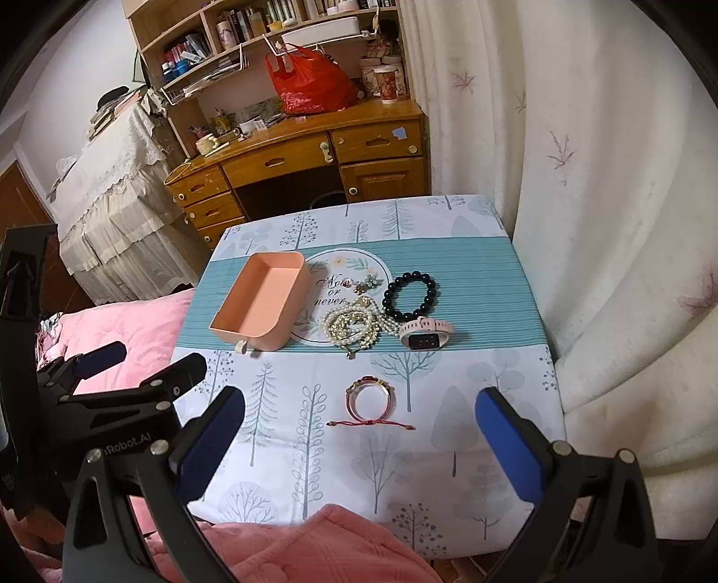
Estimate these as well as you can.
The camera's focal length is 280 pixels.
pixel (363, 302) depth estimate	43.9 cm
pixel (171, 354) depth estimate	64.2 cm
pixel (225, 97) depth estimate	105.8 cm
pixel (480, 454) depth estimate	28.0 cm
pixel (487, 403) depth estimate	10.4 cm
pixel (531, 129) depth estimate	24.6 cm
